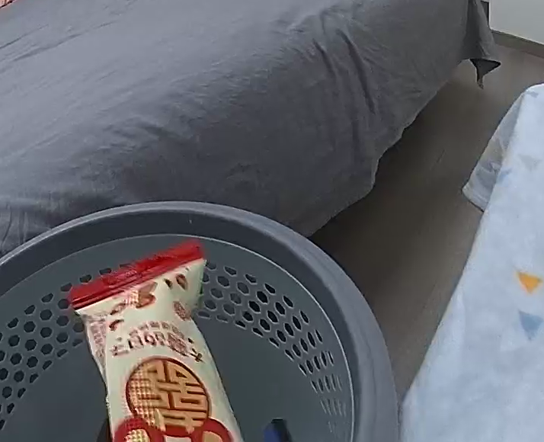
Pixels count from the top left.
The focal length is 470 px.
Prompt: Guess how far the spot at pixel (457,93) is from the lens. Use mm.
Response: about 1444 millimetres

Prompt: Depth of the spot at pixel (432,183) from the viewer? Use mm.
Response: about 1082 millimetres

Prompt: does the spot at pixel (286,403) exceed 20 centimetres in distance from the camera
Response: yes

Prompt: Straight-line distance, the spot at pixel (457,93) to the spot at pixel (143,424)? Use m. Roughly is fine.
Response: about 1.57 metres

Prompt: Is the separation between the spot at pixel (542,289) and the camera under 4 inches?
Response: no

